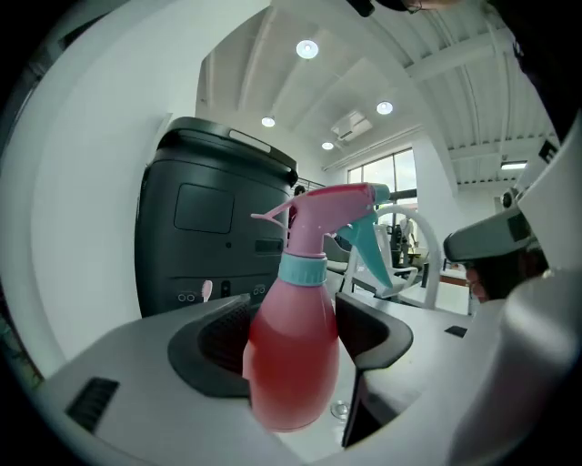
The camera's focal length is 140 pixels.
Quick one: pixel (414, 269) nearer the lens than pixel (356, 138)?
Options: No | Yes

Yes

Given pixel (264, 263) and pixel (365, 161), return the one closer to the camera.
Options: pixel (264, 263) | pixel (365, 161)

pixel (264, 263)

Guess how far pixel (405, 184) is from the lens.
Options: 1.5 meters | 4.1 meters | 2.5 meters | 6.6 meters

4.1 meters

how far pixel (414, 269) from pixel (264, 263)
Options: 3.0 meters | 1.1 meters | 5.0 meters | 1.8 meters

1.1 meters

